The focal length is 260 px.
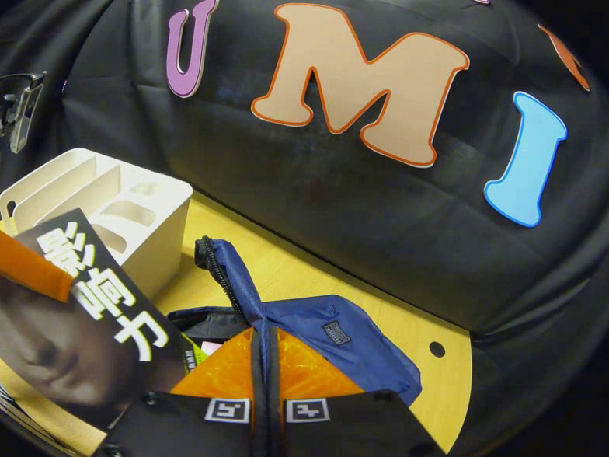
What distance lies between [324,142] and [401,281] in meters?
0.413

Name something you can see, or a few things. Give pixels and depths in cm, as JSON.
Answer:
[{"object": "schoolbag", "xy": [346, 335], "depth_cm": 38.4}, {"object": "white bookshelf", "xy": [111, 209], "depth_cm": 29.3}]

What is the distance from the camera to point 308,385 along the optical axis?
0.081 meters

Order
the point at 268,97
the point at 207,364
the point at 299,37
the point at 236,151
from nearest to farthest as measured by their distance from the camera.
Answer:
the point at 207,364 < the point at 299,37 < the point at 268,97 < the point at 236,151

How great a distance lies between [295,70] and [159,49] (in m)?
0.424

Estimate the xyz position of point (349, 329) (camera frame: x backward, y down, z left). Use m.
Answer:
(-0.396, 0.199, -0.083)

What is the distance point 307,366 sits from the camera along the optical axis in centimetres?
9.7

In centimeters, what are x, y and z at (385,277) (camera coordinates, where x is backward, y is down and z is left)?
(-59.0, 13.9, -20.7)

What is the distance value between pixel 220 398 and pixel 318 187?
48.8 centimetres

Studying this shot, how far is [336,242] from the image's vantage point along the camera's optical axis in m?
0.589

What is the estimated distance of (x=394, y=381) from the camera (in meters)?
0.305

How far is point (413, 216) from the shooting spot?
1.555ft

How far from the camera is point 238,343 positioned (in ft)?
0.371

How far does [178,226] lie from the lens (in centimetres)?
38.0

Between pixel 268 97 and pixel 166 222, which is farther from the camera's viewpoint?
pixel 268 97

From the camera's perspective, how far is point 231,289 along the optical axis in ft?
0.503

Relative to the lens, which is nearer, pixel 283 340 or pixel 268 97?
pixel 283 340

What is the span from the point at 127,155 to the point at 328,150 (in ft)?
2.230
